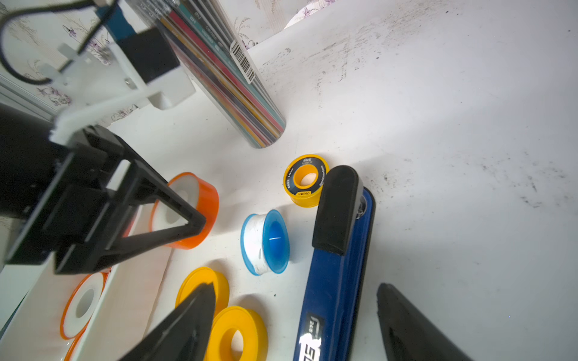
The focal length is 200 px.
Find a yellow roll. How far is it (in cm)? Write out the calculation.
Position in the image: (310, 164)
Endpoints: (296, 204), (311, 154)
Apparent span = √((311 − 296)² + (204 − 154)²) = 52 px
Real span ≈ 5.6 cm
Depth = focal length × real span ÷ apparent span = 200 × 5.6 ÷ 52 = 21.5 cm
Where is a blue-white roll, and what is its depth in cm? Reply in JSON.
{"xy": [263, 231], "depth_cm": 17.3}
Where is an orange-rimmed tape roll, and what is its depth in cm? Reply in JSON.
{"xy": [195, 191], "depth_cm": 20.0}
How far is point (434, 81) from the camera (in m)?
0.23
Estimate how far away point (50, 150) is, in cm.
11.6
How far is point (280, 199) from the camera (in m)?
0.24
